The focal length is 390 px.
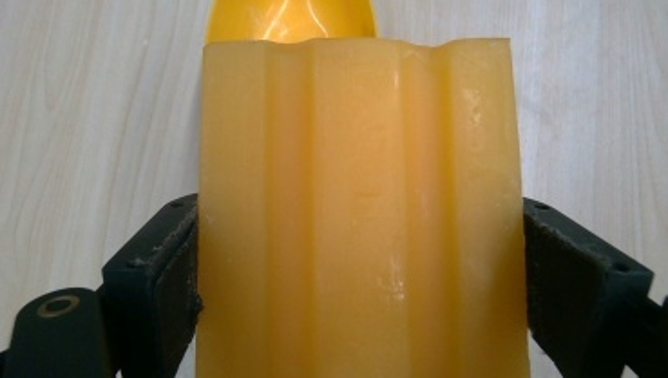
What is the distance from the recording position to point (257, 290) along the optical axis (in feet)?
0.255

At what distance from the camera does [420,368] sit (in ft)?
0.253

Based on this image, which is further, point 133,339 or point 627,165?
point 627,165

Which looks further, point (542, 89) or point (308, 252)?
point (542, 89)

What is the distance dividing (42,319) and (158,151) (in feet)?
0.588

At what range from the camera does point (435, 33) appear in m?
0.228

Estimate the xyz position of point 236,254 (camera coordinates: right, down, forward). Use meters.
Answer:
(-0.020, 0.013, 0.078)

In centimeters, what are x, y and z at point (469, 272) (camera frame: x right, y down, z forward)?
(2.7, 1.6, 7.9)

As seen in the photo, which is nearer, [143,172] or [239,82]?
[239,82]

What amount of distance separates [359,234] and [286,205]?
0.015 m

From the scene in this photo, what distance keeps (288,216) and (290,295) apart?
1.6 cm

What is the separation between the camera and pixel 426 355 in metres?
0.077

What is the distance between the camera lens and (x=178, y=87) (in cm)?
22.9

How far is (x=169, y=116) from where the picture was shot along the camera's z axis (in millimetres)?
226

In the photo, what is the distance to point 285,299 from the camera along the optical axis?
0.077 metres

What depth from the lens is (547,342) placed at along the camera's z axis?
79 mm

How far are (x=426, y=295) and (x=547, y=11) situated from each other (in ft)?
0.717
